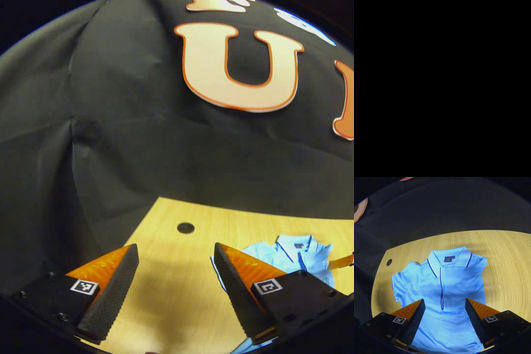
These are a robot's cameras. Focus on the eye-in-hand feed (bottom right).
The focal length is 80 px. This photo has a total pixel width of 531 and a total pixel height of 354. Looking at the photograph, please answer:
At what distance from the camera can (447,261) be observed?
289mm

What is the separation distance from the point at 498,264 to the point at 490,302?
0.150 metres

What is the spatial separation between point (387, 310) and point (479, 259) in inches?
18.81

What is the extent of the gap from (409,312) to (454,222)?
1.244 feet

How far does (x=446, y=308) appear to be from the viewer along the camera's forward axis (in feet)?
0.617

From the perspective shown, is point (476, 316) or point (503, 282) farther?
point (503, 282)

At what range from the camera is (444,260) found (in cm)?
29.4

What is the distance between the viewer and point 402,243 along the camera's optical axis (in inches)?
17.16

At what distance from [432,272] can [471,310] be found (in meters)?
0.208

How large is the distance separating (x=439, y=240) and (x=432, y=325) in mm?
402

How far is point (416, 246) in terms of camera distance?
0.391 meters

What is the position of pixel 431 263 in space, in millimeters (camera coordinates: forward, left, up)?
(296, 43, 7)

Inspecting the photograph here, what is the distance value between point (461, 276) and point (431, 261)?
0.456 feet

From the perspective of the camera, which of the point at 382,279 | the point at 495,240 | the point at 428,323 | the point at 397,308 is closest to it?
the point at 428,323

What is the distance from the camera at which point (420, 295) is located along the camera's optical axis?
246 mm

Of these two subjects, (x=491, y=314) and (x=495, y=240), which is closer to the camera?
(x=491, y=314)

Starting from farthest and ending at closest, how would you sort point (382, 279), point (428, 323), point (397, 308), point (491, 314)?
1. point (382, 279)
2. point (397, 308)
3. point (428, 323)
4. point (491, 314)

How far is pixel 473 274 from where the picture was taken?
223mm

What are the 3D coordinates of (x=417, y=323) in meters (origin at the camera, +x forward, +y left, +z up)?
(0.079, 0.036, -0.095)

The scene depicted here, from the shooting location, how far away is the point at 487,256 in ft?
0.835

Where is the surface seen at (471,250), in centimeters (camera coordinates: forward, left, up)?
(28.6, -11.5, 6.6)

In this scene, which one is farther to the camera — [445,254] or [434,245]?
[434,245]

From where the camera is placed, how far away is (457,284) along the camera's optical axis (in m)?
0.225
